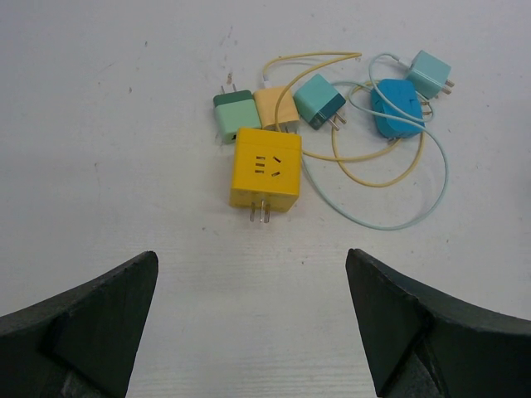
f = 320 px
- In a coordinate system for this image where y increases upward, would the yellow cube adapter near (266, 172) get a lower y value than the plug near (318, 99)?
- yes
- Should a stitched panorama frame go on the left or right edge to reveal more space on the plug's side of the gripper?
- right
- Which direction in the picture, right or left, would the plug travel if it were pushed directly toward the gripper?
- left
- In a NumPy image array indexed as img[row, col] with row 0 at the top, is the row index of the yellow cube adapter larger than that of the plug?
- yes
